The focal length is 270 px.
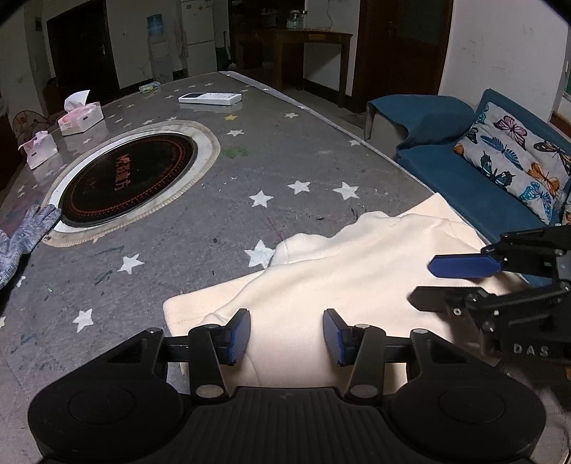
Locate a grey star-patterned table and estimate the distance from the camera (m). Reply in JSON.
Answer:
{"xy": [321, 150], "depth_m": 0.343}

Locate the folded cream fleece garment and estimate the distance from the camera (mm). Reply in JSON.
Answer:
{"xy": [339, 282], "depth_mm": 174}

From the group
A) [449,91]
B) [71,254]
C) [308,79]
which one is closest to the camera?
[71,254]

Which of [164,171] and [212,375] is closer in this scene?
[212,375]

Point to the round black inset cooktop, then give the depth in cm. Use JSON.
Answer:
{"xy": [125, 178], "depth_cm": 31.5}

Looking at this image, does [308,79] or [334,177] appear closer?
[334,177]

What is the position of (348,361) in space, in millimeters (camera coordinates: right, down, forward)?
(25, 45, 100)

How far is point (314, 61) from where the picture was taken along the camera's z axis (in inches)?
90.09

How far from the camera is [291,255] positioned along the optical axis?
0.195 meters

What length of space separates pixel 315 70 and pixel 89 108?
8.518ft

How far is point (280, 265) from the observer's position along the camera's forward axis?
6.96 inches

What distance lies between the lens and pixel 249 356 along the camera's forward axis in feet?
0.459

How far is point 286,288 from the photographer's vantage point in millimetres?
168

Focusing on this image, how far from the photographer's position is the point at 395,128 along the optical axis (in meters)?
0.952

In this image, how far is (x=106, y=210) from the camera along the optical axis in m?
0.270

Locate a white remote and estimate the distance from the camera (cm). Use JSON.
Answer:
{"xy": [210, 98], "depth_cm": 47.8}

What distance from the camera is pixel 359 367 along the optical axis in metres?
0.074

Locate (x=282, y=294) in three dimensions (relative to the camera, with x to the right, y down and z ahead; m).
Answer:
(-0.003, 0.028, 0.165)

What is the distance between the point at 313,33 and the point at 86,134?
197.9cm

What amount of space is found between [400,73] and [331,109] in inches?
31.37

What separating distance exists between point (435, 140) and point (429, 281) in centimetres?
114.9
